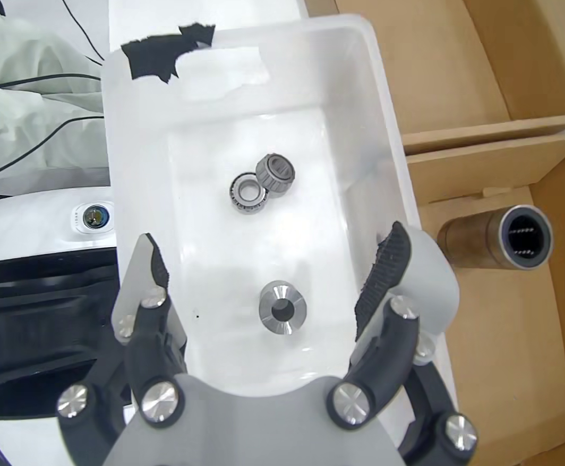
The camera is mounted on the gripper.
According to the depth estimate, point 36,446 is 41 centimetres from the camera.
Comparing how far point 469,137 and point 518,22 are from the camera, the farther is point 518,22.
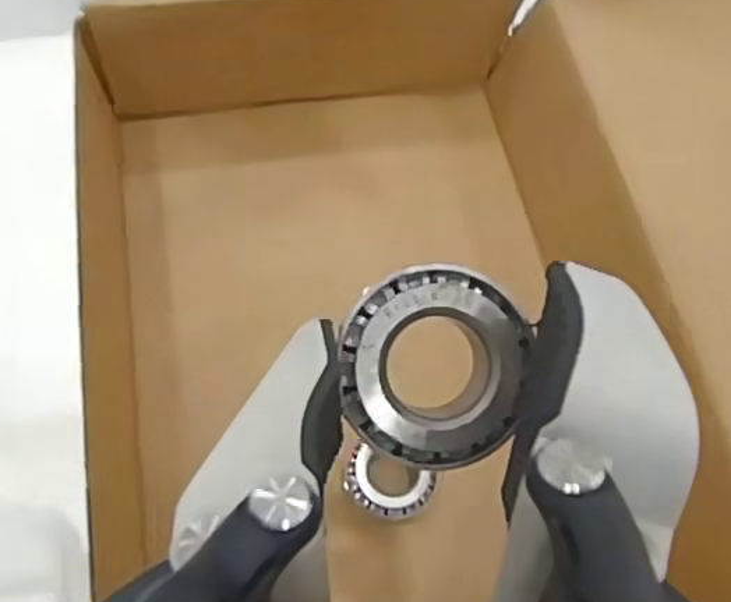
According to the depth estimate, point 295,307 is 31 centimetres from the camera.
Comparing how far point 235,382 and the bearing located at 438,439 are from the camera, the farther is point 235,382.
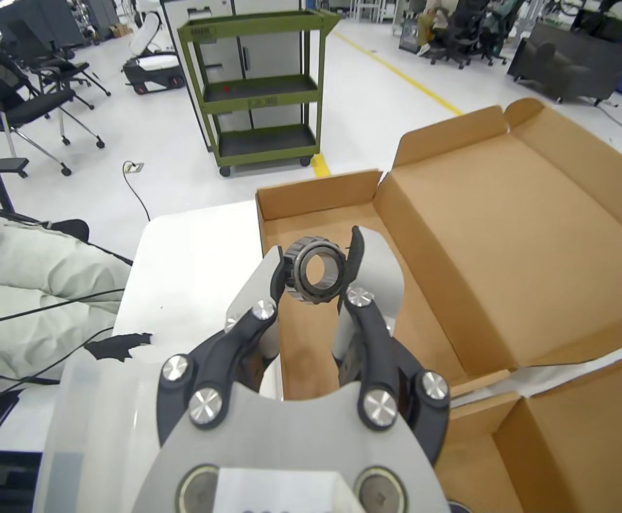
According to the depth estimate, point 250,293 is 10 centimetres from the camera.
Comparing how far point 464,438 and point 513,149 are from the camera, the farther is point 513,149.
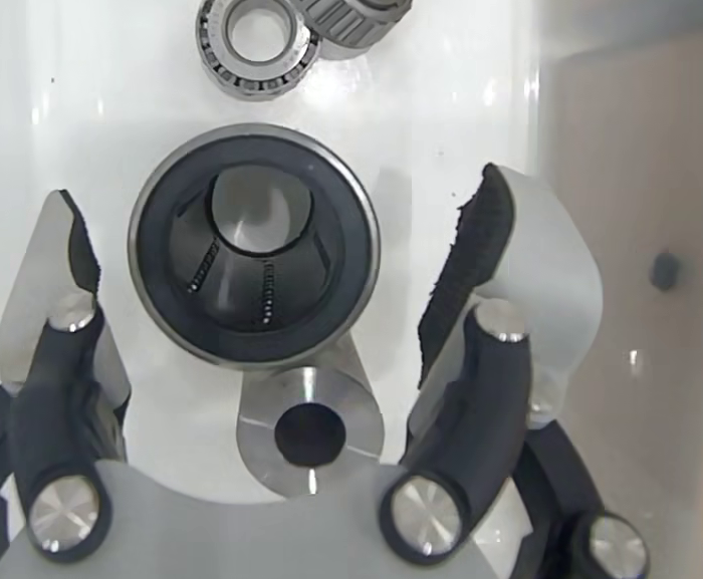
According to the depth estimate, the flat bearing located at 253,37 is 13 centimetres from the camera.
